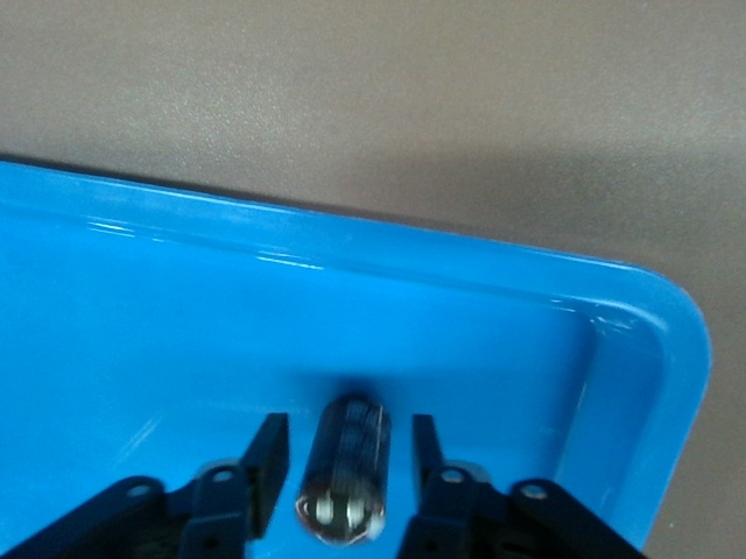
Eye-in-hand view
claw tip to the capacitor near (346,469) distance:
17 millimetres
